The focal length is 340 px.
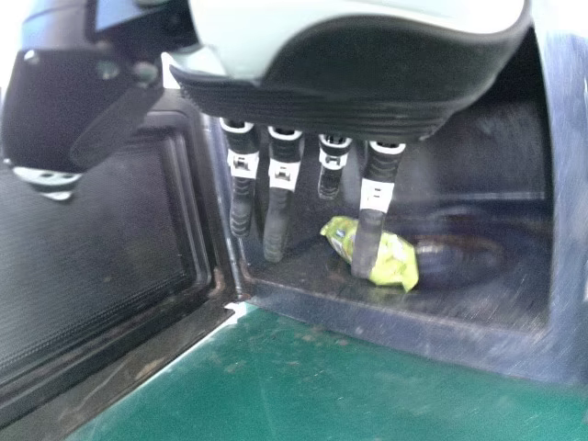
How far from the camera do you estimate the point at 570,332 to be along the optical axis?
0.513 feet

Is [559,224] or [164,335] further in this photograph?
[164,335]

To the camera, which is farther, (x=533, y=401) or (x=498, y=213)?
(x=498, y=213)

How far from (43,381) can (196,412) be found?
0.123 m

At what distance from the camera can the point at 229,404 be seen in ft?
0.741

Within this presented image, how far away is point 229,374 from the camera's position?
26.3cm

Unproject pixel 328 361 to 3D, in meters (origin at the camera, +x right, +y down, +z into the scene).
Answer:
(0.018, 0.139, 0.268)

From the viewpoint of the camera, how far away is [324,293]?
0.312 metres

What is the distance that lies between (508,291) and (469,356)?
0.068 meters

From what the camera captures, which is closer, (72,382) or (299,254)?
(72,382)

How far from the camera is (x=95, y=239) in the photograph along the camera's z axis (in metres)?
0.249

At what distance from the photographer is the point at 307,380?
0.813ft

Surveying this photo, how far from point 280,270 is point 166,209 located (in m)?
0.145

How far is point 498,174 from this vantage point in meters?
0.450

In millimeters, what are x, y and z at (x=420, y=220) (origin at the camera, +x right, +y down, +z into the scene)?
(185, 33, 533)

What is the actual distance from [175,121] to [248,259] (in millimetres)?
170

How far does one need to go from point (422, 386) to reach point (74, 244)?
0.293 m

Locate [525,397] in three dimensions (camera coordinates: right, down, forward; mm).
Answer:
(147, 133, 171)

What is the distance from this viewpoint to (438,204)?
53.0 centimetres

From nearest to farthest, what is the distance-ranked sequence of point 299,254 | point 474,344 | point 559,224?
point 559,224, point 474,344, point 299,254

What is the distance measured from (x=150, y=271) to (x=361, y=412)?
22.1cm

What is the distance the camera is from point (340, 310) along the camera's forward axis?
11.57 inches

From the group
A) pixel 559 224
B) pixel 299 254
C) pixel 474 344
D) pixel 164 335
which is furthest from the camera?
pixel 299 254
